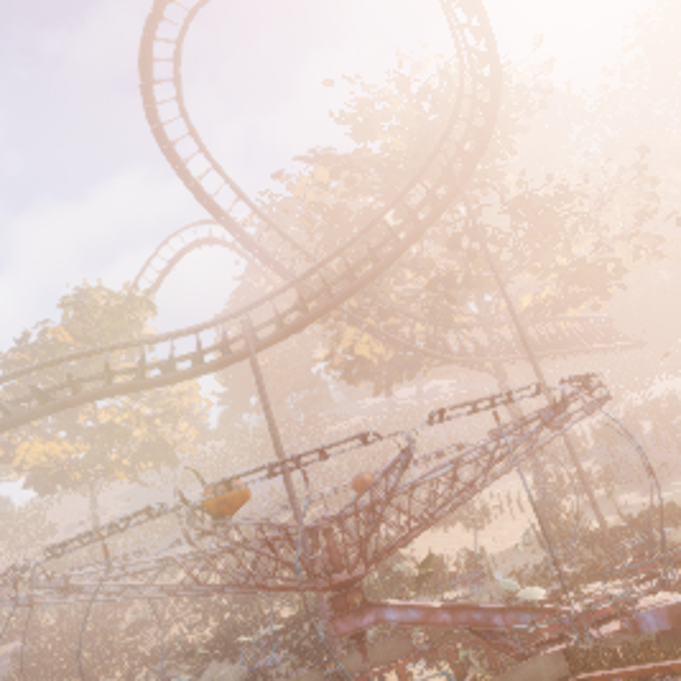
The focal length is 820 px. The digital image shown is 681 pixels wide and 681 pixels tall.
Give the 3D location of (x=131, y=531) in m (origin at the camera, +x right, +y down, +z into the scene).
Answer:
(-14.19, 12.19, 57.92)

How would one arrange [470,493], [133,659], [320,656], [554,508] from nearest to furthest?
[470,493] < [320,656] < [133,659] < [554,508]

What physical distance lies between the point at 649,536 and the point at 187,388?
35.7m

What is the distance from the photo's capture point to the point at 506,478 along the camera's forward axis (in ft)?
144

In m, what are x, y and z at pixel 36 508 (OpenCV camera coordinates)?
(-25.42, 13.26, 71.12)

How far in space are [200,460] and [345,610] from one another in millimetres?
64372

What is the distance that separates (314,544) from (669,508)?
13318 mm

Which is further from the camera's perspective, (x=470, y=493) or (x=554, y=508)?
(x=554, y=508)

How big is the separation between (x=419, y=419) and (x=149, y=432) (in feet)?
112

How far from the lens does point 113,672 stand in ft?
105

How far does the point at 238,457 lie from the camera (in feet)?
249

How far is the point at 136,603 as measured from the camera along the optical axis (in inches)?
1690

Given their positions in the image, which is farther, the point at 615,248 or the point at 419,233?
the point at 615,248

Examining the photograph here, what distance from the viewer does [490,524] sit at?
3690cm

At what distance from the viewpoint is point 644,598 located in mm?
14552

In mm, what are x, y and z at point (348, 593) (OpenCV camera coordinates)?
(78, 3755, 13762)

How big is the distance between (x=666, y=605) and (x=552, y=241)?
75.4 feet

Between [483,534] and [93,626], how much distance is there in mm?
17804

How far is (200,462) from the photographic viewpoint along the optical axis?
3160 inches

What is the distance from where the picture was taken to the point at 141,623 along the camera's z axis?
37.4m

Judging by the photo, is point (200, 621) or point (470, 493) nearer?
point (470, 493)

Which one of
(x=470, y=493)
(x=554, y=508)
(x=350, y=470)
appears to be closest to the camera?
(x=470, y=493)

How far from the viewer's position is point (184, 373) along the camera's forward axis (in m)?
24.1
